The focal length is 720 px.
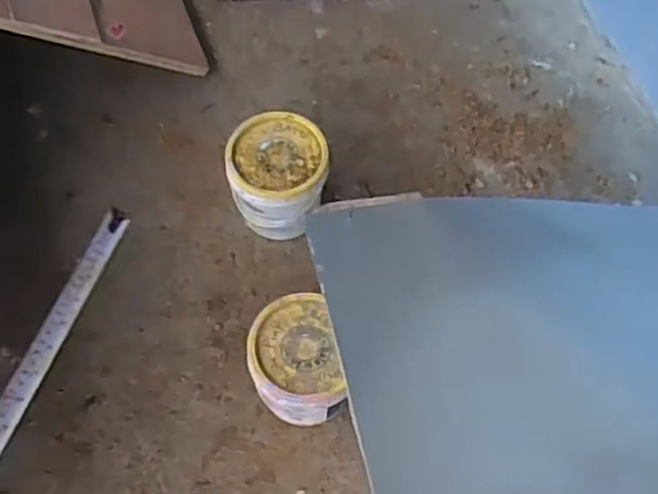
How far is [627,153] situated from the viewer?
5.656 feet

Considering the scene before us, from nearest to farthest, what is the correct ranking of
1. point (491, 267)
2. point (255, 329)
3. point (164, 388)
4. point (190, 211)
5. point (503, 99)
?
point (491, 267), point (255, 329), point (164, 388), point (190, 211), point (503, 99)

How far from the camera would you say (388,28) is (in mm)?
1842

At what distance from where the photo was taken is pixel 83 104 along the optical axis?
1.665 meters

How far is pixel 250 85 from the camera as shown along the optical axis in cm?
174.6

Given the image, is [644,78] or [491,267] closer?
[491,267]

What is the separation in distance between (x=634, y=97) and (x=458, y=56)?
1.424 feet

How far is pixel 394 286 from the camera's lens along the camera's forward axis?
982 mm

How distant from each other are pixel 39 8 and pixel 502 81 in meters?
1.045

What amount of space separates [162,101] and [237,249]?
42.8 cm

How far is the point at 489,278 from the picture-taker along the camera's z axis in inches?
43.55

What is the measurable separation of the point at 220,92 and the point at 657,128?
3.418 feet

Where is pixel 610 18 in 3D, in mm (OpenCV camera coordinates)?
(679, -544, 1780)

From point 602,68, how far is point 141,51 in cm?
109.6

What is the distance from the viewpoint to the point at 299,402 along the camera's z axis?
4.033 feet

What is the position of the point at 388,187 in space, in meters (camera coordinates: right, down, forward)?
(0.134, -0.129, 1.627)

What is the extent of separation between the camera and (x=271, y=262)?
154.4cm

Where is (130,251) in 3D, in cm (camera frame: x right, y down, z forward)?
(-41.5, 1.3, 151.0)

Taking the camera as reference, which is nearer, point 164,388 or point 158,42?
point 164,388

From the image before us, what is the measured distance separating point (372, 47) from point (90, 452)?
1.145 meters

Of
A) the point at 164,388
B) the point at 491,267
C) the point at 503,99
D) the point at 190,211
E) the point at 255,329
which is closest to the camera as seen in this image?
the point at 491,267

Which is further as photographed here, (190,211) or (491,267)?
(190,211)

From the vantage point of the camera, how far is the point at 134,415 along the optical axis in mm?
1377
